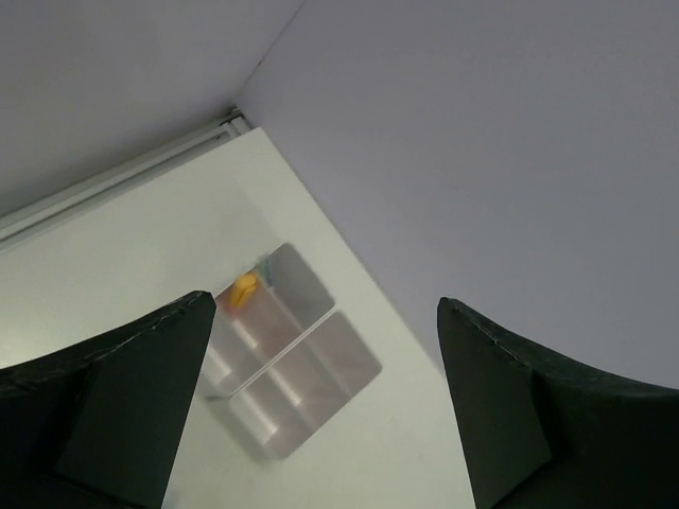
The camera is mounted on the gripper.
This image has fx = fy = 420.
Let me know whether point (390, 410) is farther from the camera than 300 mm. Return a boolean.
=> True
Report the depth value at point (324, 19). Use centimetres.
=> 51.0 cm
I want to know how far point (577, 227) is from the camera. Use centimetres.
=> 47.5 cm
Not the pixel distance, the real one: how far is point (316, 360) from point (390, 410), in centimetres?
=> 24.5 cm
